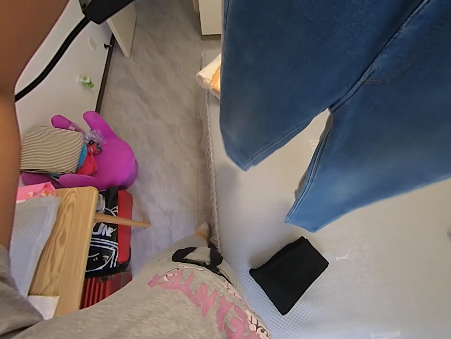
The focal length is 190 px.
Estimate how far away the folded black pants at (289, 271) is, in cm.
82.1
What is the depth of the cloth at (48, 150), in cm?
107.7
